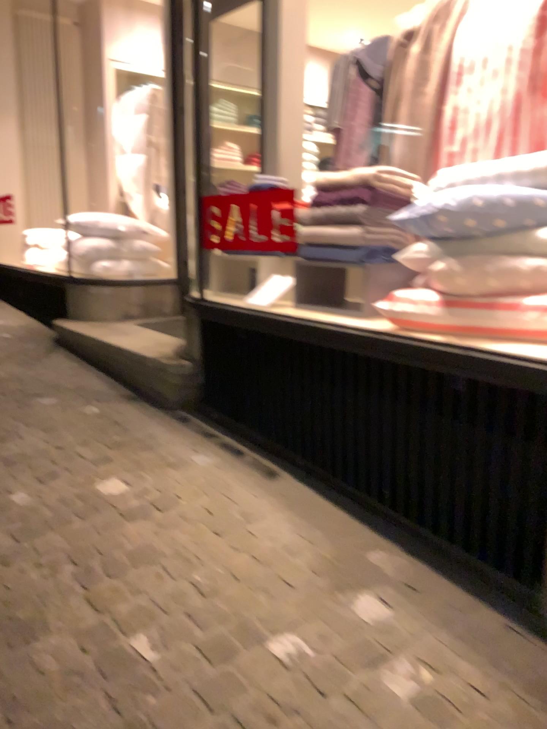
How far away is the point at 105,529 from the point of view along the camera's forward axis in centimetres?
200

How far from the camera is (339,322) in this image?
238 centimetres

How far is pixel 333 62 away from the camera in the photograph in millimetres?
3172

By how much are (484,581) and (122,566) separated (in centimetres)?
112

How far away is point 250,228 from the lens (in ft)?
8.64

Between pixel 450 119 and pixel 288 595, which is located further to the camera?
pixel 450 119

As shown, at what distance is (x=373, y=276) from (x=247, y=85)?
7.56 ft

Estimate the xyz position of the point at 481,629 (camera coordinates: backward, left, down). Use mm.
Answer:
(-1660, -569, 743)

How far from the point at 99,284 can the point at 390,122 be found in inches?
93.4

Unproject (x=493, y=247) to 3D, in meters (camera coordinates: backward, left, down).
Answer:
(-2.09, -0.76, -0.37)

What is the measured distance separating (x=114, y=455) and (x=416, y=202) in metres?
1.58

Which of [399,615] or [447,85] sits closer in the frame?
[399,615]

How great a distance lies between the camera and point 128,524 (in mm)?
2033

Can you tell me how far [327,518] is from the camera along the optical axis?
2.16 meters

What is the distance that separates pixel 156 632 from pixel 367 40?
2623 mm

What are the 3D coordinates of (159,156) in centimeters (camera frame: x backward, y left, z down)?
(-439, 81, -144)

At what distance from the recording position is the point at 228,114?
4.27 metres

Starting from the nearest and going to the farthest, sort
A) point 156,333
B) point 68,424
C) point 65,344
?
point 68,424
point 156,333
point 65,344

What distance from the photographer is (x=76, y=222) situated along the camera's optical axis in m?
4.47

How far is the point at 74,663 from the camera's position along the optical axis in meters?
1.47

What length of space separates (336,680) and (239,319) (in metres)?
1.65

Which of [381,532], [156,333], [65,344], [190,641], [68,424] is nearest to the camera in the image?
[190,641]

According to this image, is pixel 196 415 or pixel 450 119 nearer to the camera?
pixel 450 119
